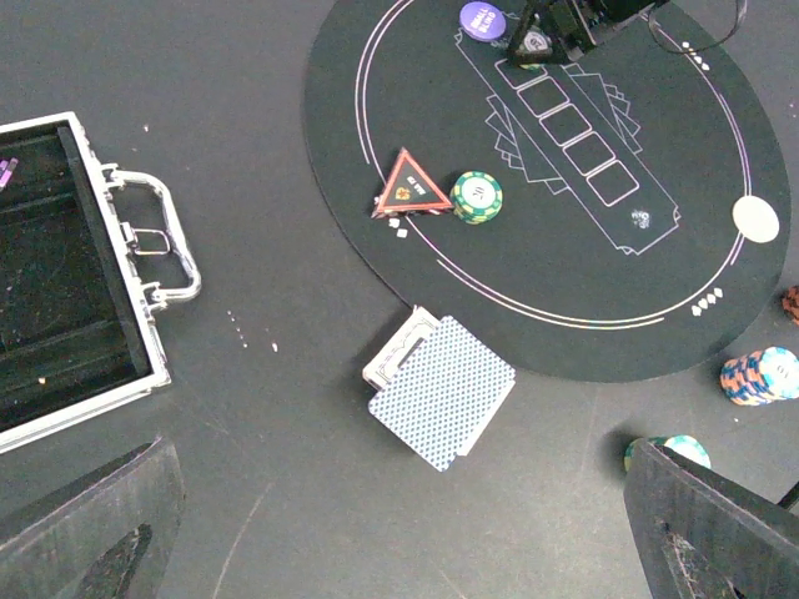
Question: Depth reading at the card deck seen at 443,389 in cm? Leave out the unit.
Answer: 32.5

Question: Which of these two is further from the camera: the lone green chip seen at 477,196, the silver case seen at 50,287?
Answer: lone green chip

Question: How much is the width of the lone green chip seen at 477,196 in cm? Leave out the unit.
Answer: 4.2

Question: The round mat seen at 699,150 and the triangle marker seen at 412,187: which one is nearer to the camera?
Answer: triangle marker

